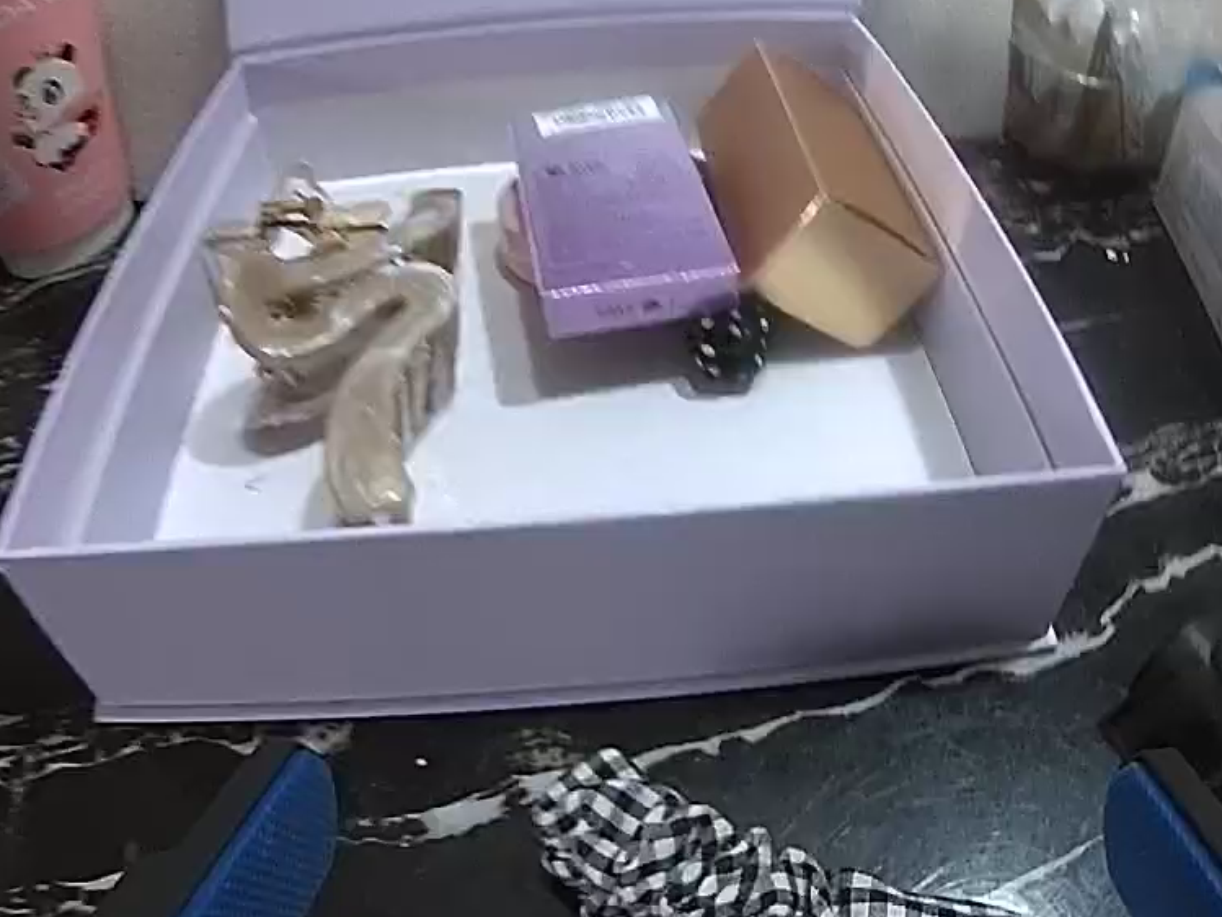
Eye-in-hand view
Query: If someone accidentally deleted half the image and the gold box located at <823, 191> vanished, which half went, right or left?
Result: right
Query: If the gold box located at <823, 191> must end up exactly halfway across the photo, which way does it travel, right or left?
Result: left
